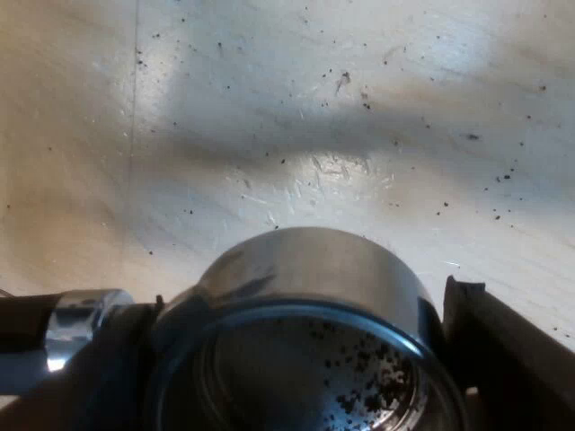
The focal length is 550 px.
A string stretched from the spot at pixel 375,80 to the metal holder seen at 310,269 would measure 0.125 meters.
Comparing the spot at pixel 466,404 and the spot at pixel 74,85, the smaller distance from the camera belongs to the spot at pixel 466,404.
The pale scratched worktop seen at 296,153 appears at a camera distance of 0.230 meters.
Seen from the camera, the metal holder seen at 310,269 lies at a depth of 0.105 meters.
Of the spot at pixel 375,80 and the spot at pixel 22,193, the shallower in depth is the spot at pixel 375,80.
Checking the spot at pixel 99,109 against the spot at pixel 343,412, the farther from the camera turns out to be the spot at pixel 99,109.
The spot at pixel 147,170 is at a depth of 0.261 meters.
